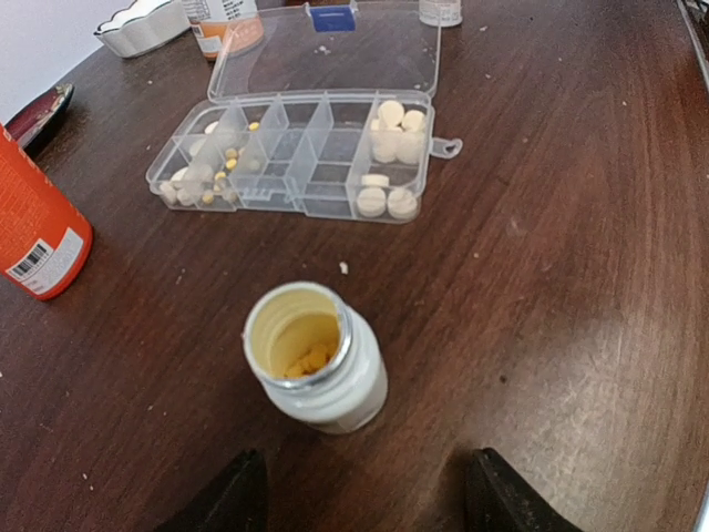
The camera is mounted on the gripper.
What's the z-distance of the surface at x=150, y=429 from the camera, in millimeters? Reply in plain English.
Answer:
Along the camera's viewing axis, the surface at x=150, y=429 is 111 millimeters out.
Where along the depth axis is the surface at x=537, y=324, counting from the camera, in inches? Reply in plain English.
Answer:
In this image, the depth of the surface at x=537, y=324 is roughly 4.5 inches.
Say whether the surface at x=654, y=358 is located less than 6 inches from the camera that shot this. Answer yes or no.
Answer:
Yes.
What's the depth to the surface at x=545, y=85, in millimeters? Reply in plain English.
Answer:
The surface at x=545, y=85 has a depth from the camera of 182 millimeters.
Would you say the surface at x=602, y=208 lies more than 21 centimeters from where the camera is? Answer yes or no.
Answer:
No.
